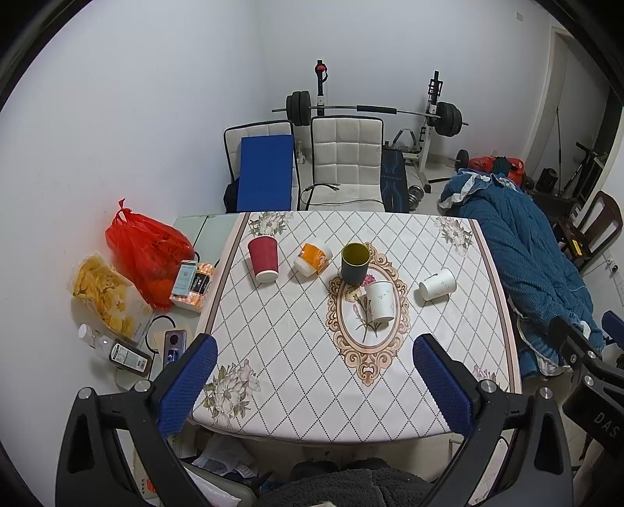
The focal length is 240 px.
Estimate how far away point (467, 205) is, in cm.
146.7
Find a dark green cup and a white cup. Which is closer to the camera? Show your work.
Dark green cup: pixel (355, 263), depth ≈ 58.9 cm
White cup: pixel (379, 301), depth ≈ 53.3 cm
Comparison: 53.3 < 58.9
Closer to the camera: white cup
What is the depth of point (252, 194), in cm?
119.2
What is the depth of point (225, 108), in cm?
109.3
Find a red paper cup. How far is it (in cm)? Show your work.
Position in the image: (264, 259)
Edge pixels: (260, 235), (269, 283)
Size in the image = √((269 − 260)² + (283 − 235)²) = 49 px
Physical size ≈ 13.0 cm
Distance = focal length × physical size ÷ size in the image = 240 × 13.0 ÷ 49 = 63.7 cm
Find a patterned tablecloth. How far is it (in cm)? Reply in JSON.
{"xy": [296, 351], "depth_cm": 53.4}
